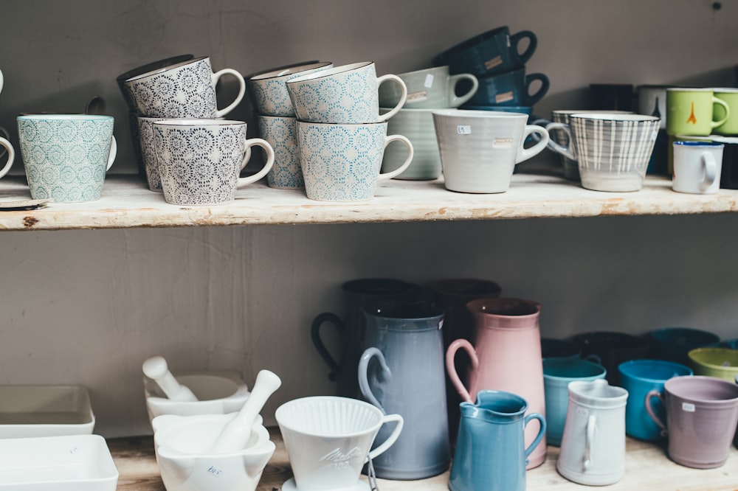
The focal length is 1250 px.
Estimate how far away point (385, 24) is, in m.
1.553
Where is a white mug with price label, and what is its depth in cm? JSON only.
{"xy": [483, 147], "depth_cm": 137.8}
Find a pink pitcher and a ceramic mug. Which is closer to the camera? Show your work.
Pink pitcher: pixel (505, 358), depth ≈ 148.8 cm
Ceramic mug: pixel (182, 90), depth ≈ 133.3 cm
Compare the depths: 133.3 < 148.8
Closer: ceramic mug
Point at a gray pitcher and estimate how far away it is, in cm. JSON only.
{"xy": [407, 387], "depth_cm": 145.1}
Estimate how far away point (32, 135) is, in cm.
127.3
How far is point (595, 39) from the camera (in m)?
1.632
